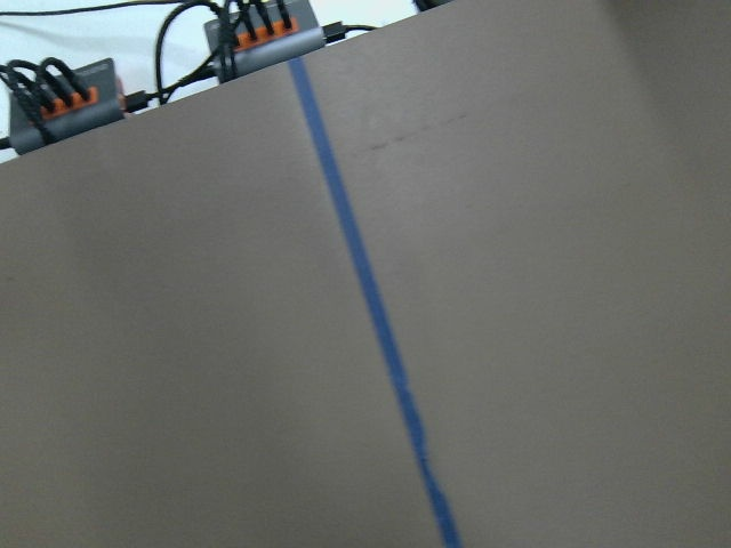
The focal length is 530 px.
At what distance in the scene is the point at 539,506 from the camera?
0.33 m

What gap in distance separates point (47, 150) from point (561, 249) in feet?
1.18

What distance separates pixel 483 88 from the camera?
1.209ft

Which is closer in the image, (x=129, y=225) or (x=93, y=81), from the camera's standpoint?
(x=129, y=225)

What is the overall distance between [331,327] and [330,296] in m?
0.02

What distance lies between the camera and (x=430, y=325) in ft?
1.12

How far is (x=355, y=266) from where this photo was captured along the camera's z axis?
349mm

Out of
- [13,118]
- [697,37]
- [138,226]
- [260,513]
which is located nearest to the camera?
[260,513]

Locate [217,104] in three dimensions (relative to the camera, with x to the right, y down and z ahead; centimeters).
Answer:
(-10.5, -11.8, 37.0)

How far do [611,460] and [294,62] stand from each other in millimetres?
339

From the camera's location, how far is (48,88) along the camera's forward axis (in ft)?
1.34

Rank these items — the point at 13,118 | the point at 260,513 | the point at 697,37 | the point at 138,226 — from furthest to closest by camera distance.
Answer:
the point at 13,118 > the point at 697,37 > the point at 138,226 > the point at 260,513

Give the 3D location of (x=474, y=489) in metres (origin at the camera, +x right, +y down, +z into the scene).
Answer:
(0.067, 0.135, 0.329)

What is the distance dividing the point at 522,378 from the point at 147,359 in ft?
0.80

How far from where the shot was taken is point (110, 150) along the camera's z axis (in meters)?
0.37

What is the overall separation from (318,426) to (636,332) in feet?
0.70

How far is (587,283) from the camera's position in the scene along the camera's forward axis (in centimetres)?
34.6

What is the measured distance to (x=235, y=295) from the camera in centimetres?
34.5

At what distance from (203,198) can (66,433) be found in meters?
0.18

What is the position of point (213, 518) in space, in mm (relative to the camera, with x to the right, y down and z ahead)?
(-97, 156, 333)

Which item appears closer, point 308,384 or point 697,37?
point 308,384

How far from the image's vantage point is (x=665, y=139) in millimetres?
359
